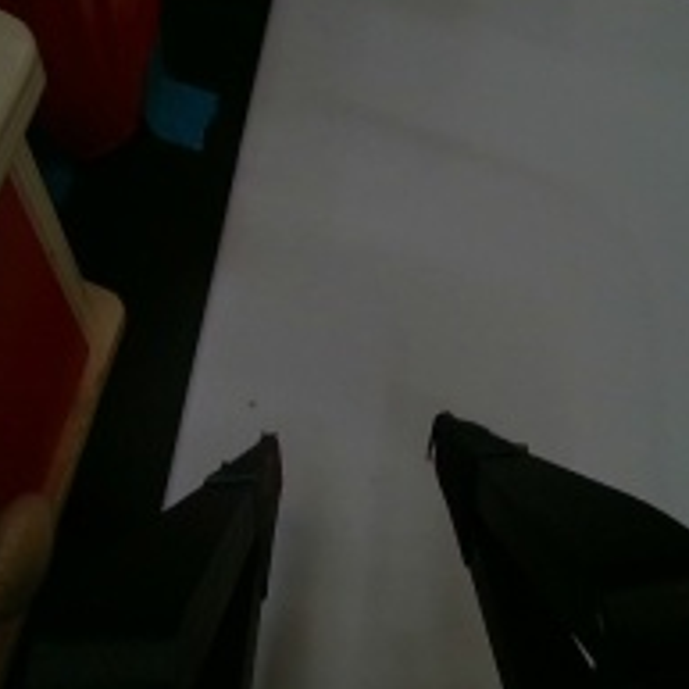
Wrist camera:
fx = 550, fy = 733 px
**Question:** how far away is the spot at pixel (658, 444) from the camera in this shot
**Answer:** 222 millimeters

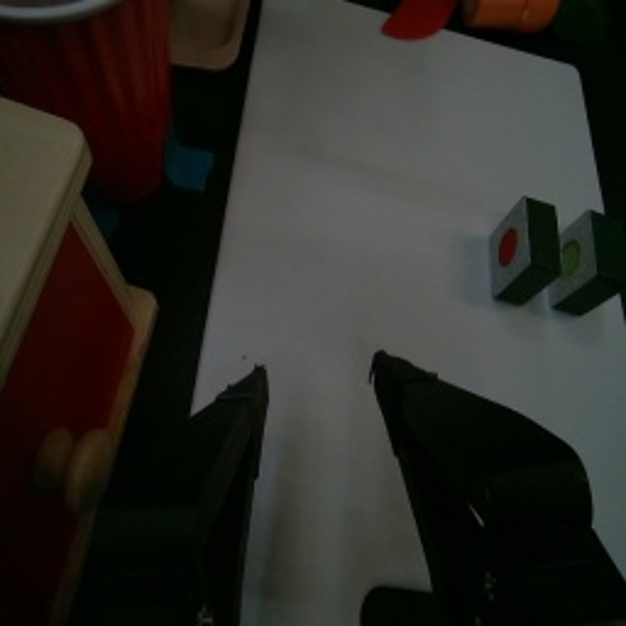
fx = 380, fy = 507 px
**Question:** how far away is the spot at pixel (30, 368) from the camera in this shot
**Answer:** 117 millimeters

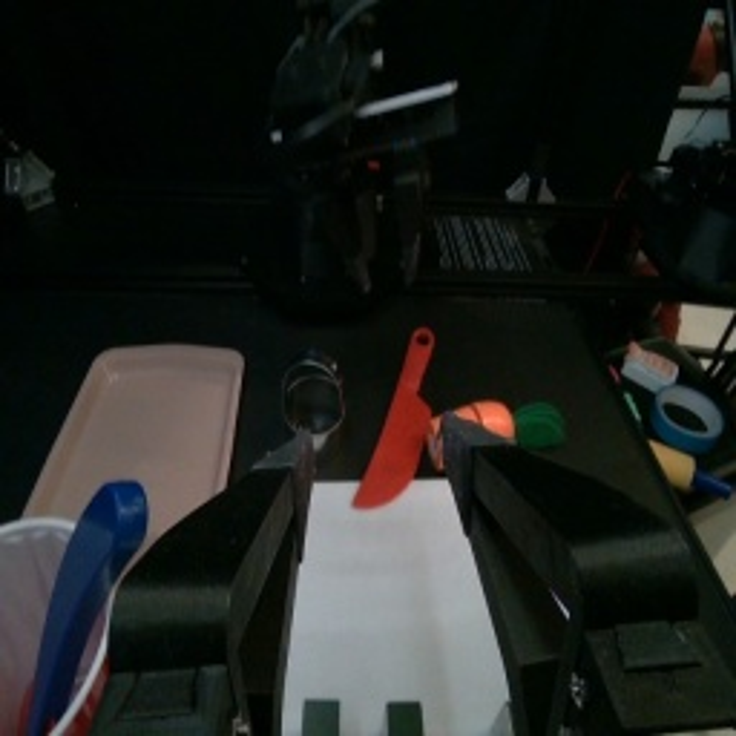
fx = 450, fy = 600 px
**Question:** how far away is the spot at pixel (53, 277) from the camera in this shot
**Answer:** 494 millimeters

